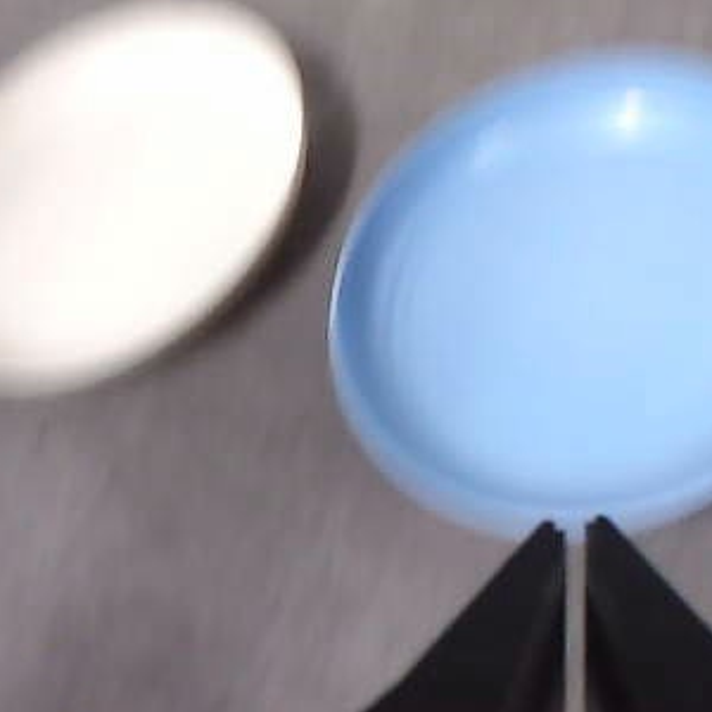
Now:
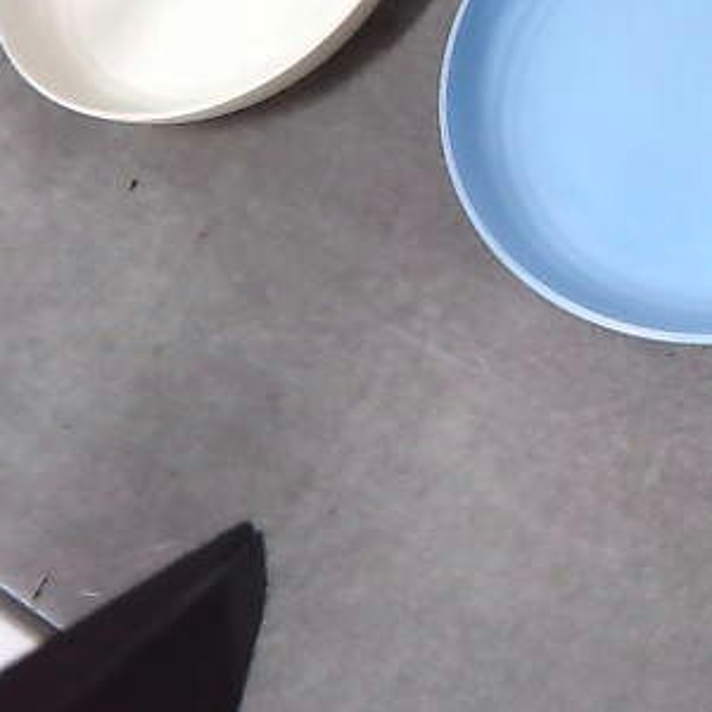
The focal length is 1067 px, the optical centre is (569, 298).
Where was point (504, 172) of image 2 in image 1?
[397, 388]
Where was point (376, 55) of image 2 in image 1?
[274, 294]
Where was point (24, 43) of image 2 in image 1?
out of view
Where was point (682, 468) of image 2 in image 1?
hidden
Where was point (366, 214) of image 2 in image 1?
[270, 442]
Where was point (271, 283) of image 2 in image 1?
[179, 519]
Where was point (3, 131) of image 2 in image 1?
out of view
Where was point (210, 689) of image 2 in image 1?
on the gripper
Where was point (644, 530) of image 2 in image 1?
out of view
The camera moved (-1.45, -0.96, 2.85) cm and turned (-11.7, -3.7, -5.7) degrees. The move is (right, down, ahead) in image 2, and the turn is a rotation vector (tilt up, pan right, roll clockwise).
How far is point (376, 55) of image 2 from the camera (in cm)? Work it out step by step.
Match in image 1: (274, 294)
Lens distortion: small
With the camera's turn undone = (274, 294) rotated by (11.7, 3.7, 5.7) degrees = (354, 48)
Parallax in x = 354 − 376 = -22 px
Pixels from centre = 354 − 569 = -215 px
Depth = (focal length × move right − pixels from centre × move ahead) ÷ parallax = (1067 × (-1.45) − (-215) × 2.85) ÷ (-22) = (-1547.15 − (-612.75)) ÷ (-22) = -934.4 ÷ (-22) = 42.5 cm
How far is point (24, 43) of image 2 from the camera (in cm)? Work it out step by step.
Match in image 1: out of view, so can't triangulate
Estimated depth ≈ 44.4 cm
